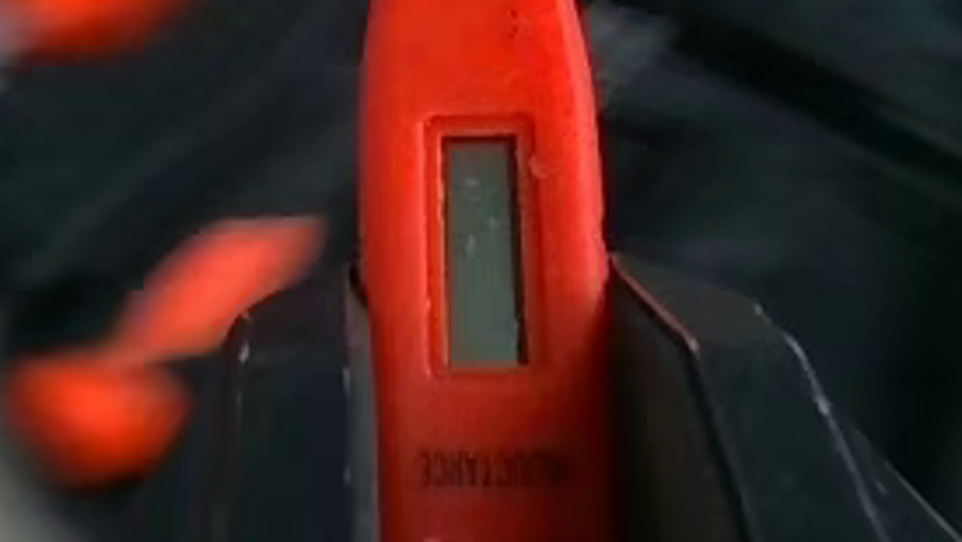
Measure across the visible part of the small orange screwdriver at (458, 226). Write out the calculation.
Actual span: about 1.6 cm
Edges: (363, 230), (600, 222)
Span in the image = sqrt((600 - 363)^2 + (230 - 222)^2) = 237 px
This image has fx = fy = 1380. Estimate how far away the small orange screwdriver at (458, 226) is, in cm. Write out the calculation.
Depth = focal length * actual span / span in the image = 1380 * 1.6 / 237 = 9.3 cm
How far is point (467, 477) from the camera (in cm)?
8.4
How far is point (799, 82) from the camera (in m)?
0.24
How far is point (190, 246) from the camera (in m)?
0.20
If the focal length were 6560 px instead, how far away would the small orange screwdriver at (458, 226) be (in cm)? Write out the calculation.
Depth = focal length * actual span / span in the image = 6560 * 1.6 / 237 = 44.3 cm
